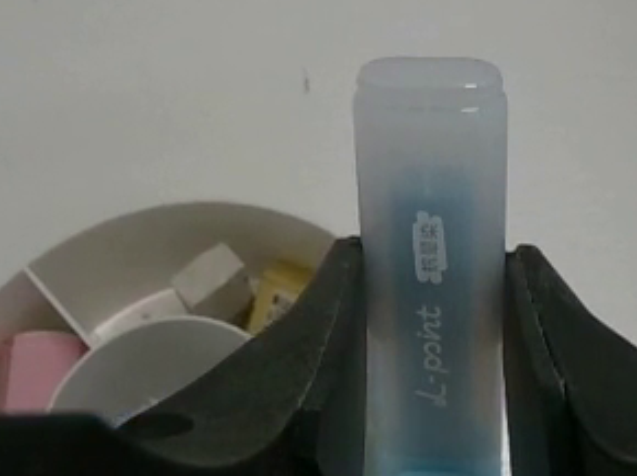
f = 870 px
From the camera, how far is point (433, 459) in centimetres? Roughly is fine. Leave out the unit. 15
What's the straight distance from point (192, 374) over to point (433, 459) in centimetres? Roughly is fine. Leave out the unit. 10
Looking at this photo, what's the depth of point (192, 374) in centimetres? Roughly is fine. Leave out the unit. 23
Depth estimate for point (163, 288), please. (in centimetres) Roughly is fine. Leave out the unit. 29
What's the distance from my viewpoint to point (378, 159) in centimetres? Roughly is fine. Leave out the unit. 13
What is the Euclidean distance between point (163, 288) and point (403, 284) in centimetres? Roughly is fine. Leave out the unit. 17
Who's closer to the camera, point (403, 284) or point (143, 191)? point (403, 284)
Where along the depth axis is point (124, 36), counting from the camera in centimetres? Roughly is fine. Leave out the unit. 40
